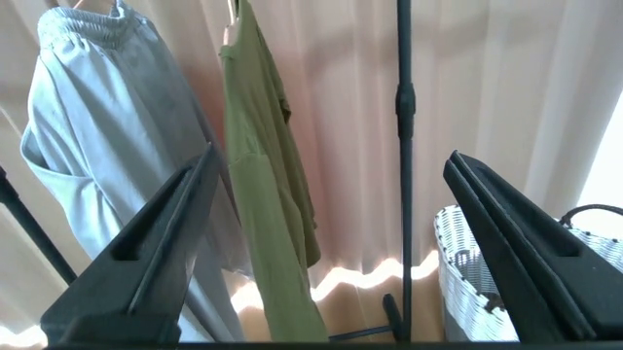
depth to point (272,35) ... 71 cm
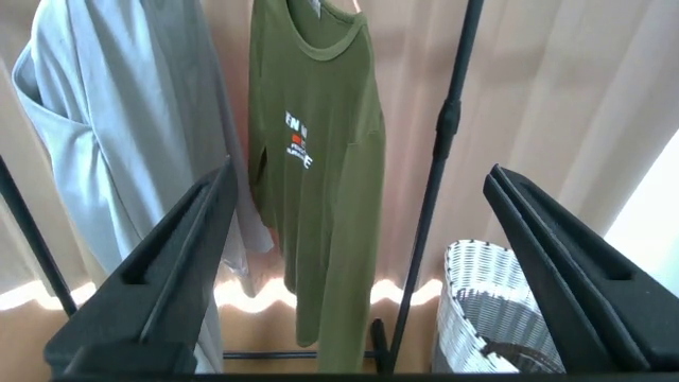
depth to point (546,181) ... 101 cm
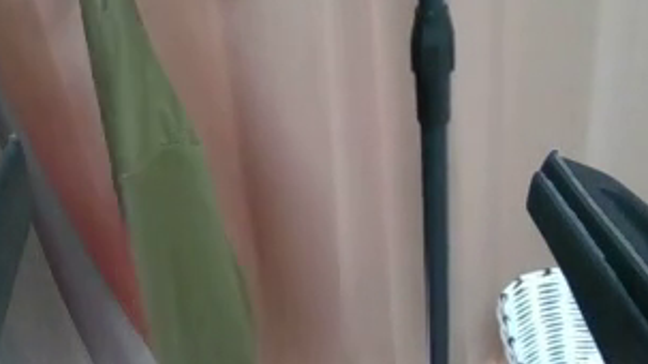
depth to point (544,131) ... 103 cm
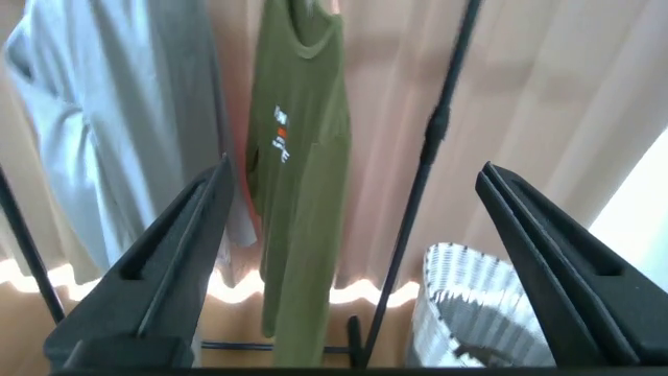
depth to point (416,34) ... 74 cm
